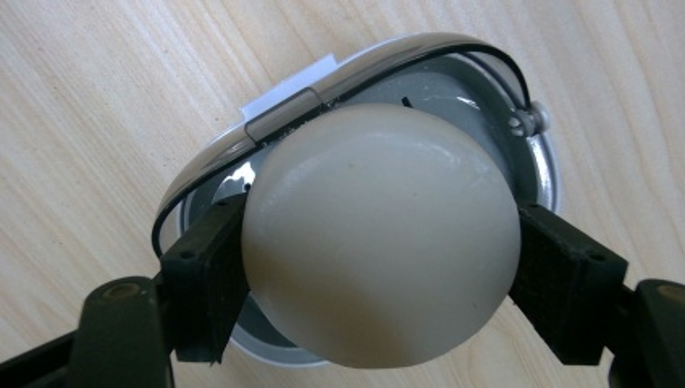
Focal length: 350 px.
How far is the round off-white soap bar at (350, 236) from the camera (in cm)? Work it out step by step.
Physical span ≈ 6.3 cm
Endpoints: (243, 236), (519, 236)
Span in pixels = 519 - 243 = 276 px
Depth = focal length · physical span / span in pixels = 350 · 6.3 / 276 = 8.0 cm
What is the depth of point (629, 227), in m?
0.169
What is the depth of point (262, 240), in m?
0.078
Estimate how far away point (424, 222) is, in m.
0.074
